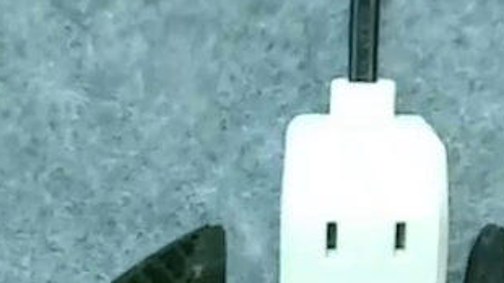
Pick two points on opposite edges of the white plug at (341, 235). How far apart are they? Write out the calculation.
Real size ≈ 2.9 cm
Edge pixels: (280, 235), (447, 235)
Size in pixels = 447 - 280 = 167 px
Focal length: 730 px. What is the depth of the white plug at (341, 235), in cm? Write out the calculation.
Distance from the camera = focal length * real size / size in pixels = 730 * 2.9 / 167 = 12.7 cm
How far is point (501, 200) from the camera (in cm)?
14.8
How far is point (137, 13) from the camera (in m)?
0.136
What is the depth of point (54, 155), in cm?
14.4
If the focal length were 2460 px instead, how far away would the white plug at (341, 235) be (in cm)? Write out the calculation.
Distance from the camera = focal length * real size / size in pixels = 2460 * 2.9 / 167 = 42.7 cm
